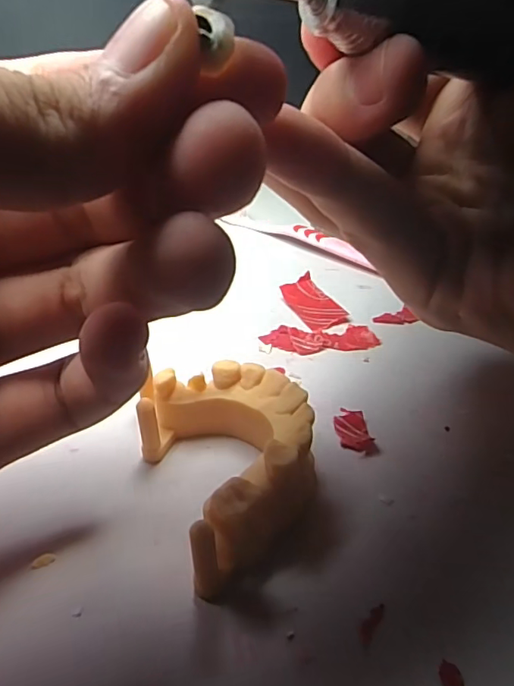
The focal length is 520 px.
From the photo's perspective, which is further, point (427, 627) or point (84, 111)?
point (427, 627)

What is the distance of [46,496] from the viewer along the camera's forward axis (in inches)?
5.28

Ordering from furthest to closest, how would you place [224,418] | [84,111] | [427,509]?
1. [224,418]
2. [427,509]
3. [84,111]

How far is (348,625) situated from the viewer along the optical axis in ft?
0.34

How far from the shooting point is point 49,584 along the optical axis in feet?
0.37

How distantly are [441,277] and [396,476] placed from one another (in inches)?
2.08

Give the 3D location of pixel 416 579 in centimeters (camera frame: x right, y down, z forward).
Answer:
(3.4, 5.0, 11.1)

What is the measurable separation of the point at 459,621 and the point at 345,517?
0.03 meters

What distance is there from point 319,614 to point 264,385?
5.9 centimetres

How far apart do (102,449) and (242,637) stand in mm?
68

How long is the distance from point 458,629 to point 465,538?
22 millimetres

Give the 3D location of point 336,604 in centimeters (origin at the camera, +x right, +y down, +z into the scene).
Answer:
(1.6, 5.4, 10.6)

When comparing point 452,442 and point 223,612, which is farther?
point 452,442

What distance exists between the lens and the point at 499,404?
153mm

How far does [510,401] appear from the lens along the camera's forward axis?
152mm

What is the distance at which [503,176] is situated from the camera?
14.0cm

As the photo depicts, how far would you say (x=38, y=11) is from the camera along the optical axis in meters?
0.42

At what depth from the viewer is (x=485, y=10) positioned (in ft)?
0.39

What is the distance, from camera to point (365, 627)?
0.10 metres

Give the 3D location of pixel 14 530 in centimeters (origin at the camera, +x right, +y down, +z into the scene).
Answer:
(-5.8, 4.5, 12.4)

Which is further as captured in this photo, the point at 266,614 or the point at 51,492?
the point at 51,492

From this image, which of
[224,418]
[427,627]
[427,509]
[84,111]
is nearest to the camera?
[84,111]
